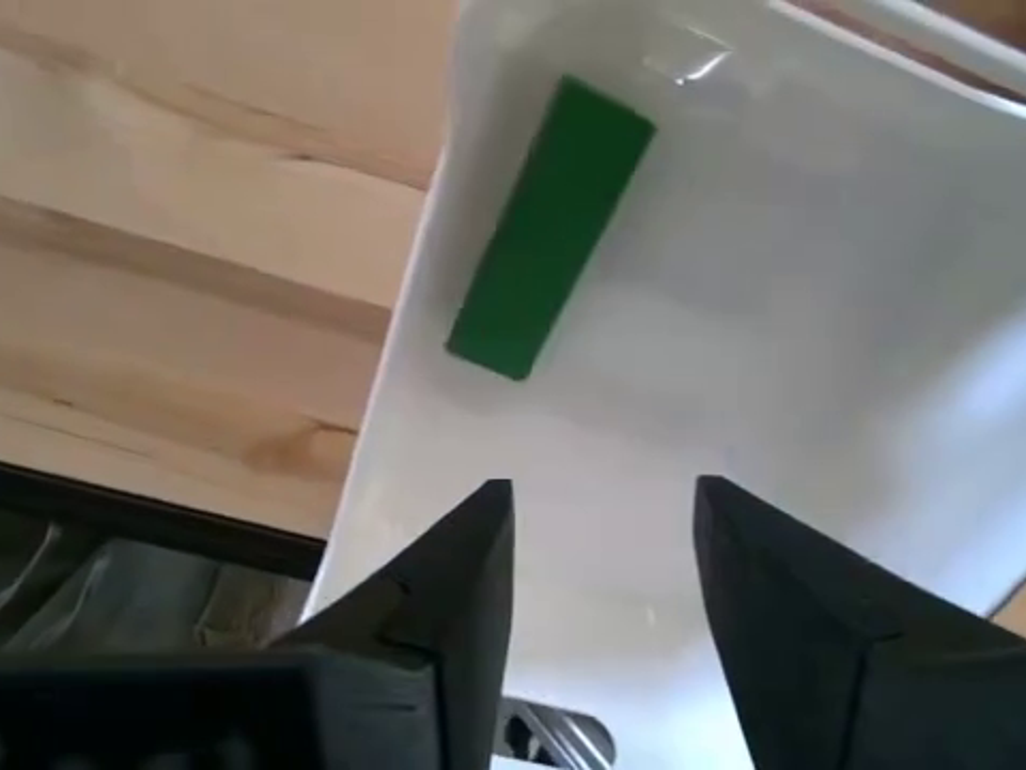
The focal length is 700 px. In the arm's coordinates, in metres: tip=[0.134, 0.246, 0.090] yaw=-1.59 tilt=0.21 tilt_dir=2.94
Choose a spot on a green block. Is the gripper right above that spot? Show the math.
Green block: at (597, 135)
Spot straight below the gripper: (597, 275)
Offset right in the image ≈ -0.002 m
Offset up in the image ≈ 0.036 m
Image right, in the arm's axes = (cos(yaw), sin(yaw)) = (cos(-1.59), sin(-1.59)) = (-0.019, -1.000)
Image up, in the arm's axes = (-sin(yaw), cos(yaw)) = (1.000, -0.019)
Move = offset right × image right + offset up × image up = -0.002 × (-0.019, -1.000) + 0.036 × (1.000, -0.019) = (0.036, 0.001) m
Target = tip + move = (0.134, 0.246) + (0.036, 0.001) = (0.170, 0.247) m
Length of the move = √(0.036² + 0.001²) = 0.036 m
Lined up (within 0.02 m)? 0.036 ≥ 0.02, so no
